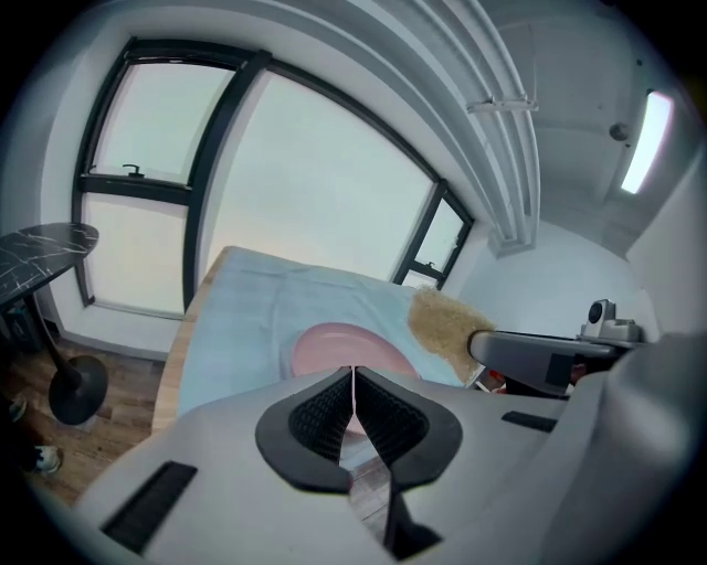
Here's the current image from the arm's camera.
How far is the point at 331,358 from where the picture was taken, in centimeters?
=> The camera is 31.4cm from the point at 331,358.
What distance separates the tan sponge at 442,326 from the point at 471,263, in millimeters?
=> About 2135mm.
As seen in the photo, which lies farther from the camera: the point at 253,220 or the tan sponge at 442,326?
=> The point at 253,220, I'd say.
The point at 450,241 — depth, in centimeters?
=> Somewhere near 178.5cm.
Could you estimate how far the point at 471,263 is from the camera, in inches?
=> 69.5in, roughly.
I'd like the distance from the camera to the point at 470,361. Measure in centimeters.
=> It's about 11.2cm away.
